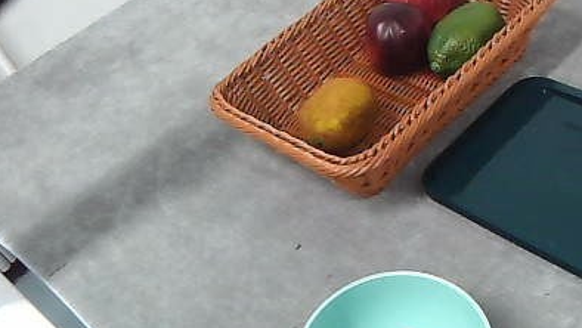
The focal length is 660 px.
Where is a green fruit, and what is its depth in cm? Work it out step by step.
Pixel: (471, 22)
Edges: (429, 63), (492, 4)
Apparent span = √((492 - 429)² + (63 - 4)²) = 86 px
True span ≈ 7.5 cm
Depth = focal length × true span / apparent span = 660 × 7.5 / 86 = 57.6 cm
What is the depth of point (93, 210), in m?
0.598
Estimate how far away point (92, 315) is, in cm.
52.1
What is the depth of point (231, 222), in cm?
55.9
